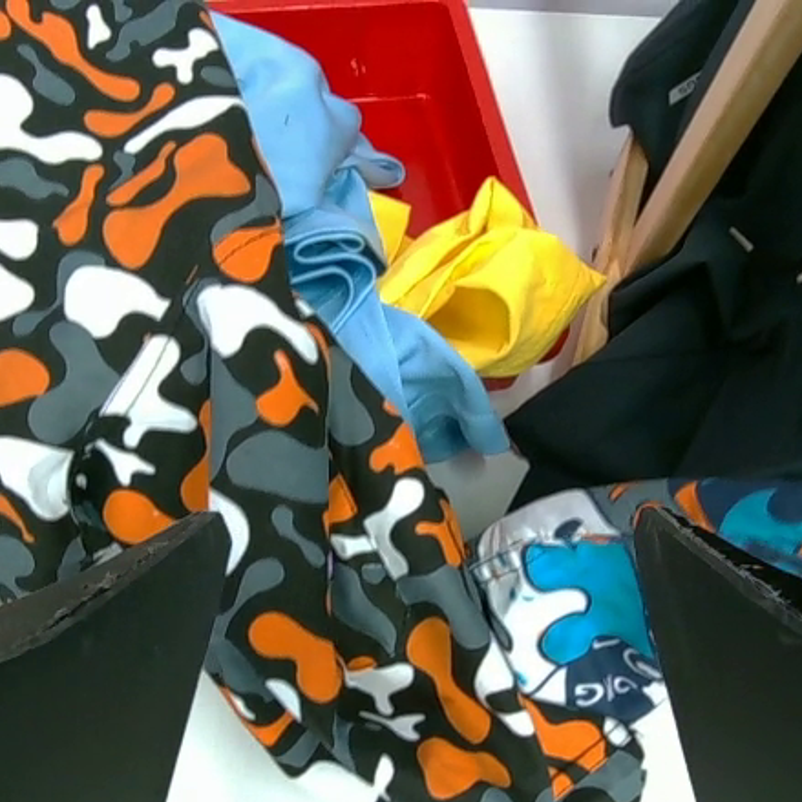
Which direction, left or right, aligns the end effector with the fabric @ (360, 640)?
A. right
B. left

B

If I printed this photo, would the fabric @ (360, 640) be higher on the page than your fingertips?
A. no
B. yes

A

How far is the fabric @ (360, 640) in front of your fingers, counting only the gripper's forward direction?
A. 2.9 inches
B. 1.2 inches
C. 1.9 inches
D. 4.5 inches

C

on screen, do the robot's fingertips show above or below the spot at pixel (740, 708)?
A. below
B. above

B

